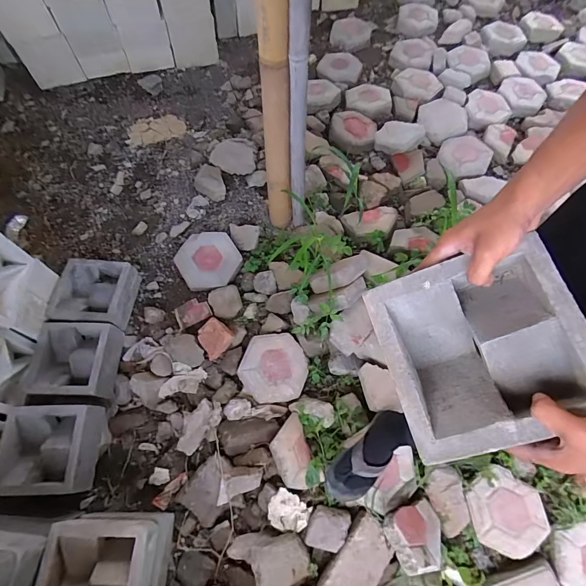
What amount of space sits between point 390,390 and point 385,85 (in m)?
1.417

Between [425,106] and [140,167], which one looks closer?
[140,167]

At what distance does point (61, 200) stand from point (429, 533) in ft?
5.146

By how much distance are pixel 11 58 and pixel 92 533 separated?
5.926ft

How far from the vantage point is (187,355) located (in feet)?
3.472

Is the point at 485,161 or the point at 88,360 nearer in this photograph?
the point at 88,360

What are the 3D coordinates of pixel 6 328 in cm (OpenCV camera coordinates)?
(-73.8, 9.2, 92.8)

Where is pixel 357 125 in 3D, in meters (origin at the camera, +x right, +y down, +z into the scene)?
(0.271, -0.703, 1.517)

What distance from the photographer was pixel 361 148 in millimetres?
1501

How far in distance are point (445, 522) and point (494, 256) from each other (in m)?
0.865

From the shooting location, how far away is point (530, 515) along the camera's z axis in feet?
3.113

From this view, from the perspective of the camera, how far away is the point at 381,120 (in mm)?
1543

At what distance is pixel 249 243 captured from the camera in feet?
4.119

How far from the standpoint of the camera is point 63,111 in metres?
1.449

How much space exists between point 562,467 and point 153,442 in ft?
3.188

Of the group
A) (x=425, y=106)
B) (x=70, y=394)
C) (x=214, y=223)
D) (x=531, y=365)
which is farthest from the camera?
(x=425, y=106)

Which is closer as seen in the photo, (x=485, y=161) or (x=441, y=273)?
(x=441, y=273)

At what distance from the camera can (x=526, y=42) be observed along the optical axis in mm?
1879

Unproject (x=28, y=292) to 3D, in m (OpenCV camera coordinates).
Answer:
(-0.717, -0.003, 0.976)

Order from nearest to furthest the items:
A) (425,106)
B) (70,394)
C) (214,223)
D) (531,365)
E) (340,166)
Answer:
(531,365), (70,394), (214,223), (340,166), (425,106)

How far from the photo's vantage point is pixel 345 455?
0.916m

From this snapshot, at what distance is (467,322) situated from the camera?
1.393 feet

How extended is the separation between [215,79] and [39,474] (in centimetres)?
159.8
